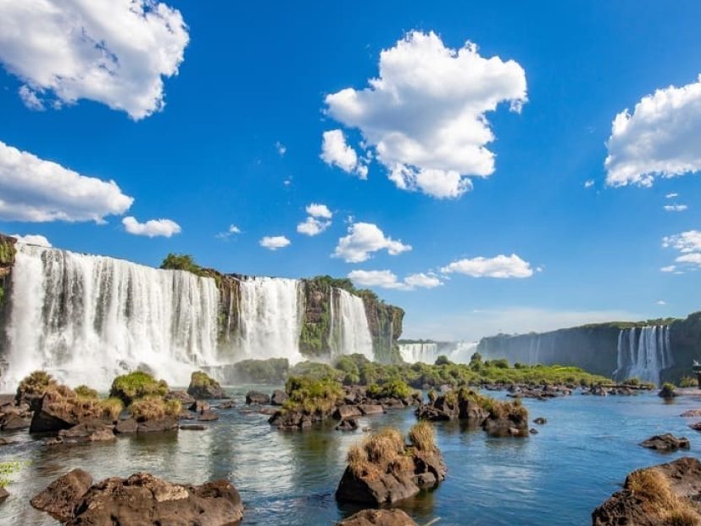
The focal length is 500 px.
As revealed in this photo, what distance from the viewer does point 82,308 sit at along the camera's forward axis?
63669mm

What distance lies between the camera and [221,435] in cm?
3117

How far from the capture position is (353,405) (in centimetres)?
4295

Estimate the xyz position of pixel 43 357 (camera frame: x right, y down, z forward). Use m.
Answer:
(-34.20, 10.93, 61.03)

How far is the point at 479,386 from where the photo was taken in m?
77.0

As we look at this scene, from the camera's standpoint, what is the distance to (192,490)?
15435 millimetres

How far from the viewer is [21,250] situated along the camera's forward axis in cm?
6283

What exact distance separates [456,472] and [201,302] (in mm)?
63399

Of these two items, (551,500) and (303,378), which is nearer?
(551,500)

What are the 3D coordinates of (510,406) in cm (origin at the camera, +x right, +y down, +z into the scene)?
(1154, 1037, 3430)

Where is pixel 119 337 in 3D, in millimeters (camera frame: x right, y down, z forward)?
(-27983, 9393, 65531)

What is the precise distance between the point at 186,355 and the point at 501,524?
65.6 m

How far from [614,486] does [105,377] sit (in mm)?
56074

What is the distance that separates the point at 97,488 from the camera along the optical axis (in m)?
14.7

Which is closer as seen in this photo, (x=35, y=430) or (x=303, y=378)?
(x=35, y=430)

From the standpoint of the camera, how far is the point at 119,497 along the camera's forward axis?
553 inches

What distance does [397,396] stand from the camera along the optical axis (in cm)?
5107

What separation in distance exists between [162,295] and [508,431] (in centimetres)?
5477

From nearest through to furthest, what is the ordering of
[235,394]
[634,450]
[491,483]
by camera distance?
[491,483], [634,450], [235,394]

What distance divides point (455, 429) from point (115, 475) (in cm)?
2086

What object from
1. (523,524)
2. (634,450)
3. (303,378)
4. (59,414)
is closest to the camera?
(523,524)

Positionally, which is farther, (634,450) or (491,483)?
(634,450)

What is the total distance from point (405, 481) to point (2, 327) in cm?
5985
